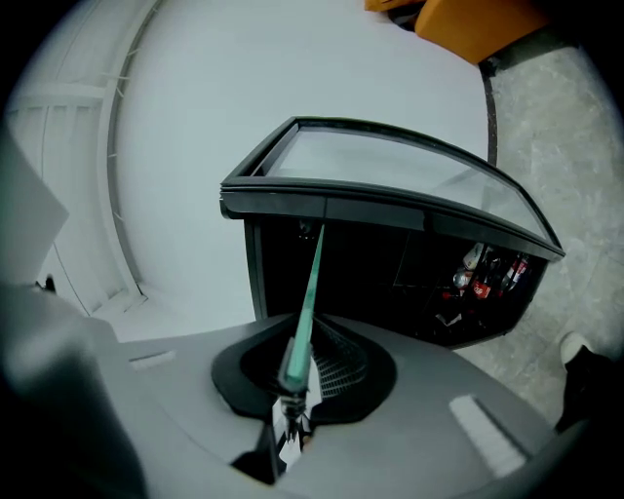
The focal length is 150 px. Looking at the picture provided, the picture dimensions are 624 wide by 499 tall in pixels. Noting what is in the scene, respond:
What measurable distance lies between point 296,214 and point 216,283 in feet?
2.723

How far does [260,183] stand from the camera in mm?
167

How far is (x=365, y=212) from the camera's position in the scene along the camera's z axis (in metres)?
0.178

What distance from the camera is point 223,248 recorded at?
26.33 inches

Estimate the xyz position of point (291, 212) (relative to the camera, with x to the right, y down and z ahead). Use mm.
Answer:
(-28, -44, 189)

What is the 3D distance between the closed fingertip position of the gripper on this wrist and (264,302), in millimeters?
239

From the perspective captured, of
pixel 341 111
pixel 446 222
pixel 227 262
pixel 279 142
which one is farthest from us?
pixel 227 262

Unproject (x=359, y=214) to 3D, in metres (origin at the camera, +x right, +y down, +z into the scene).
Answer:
(0.060, -0.040, 0.181)

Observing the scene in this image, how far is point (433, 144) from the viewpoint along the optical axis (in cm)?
33.5

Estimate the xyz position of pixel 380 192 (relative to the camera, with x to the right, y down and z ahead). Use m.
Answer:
(0.082, -0.065, 0.161)

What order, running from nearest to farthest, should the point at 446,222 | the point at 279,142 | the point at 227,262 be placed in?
the point at 446,222, the point at 279,142, the point at 227,262

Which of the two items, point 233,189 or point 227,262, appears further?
point 227,262

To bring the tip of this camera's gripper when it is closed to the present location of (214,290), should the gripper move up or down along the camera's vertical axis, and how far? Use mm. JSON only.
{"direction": "down", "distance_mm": 222}

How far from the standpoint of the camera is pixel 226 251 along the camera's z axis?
2.216 ft

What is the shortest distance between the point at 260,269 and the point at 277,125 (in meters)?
0.523

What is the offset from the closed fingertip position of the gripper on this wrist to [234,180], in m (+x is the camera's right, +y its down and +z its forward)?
(-0.095, -0.139, 0.064)

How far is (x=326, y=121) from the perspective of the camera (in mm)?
357

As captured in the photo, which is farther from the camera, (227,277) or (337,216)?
(227,277)

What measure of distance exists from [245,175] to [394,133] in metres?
0.448

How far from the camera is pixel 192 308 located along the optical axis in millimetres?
912

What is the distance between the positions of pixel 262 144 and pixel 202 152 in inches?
20.85

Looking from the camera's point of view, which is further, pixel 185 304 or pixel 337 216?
pixel 185 304

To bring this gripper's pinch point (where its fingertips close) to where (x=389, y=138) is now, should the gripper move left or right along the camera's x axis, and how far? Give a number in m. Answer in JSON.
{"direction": "right", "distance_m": 0.240}

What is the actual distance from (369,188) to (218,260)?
79.2 centimetres

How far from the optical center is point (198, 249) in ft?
2.280

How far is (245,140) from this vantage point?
47.7cm
